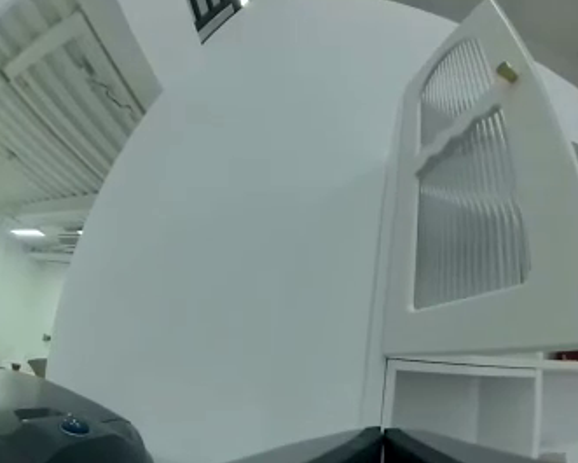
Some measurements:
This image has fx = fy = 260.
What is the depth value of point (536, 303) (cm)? Around 14.4 centimeters.
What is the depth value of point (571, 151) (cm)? Around 15.1 centimeters.
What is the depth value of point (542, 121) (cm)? Around 18.9 centimeters.
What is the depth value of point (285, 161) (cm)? Around 94.1 centimeters.
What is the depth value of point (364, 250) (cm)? Around 71.6 centimeters.
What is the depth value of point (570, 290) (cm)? Around 11.6 centimeters.
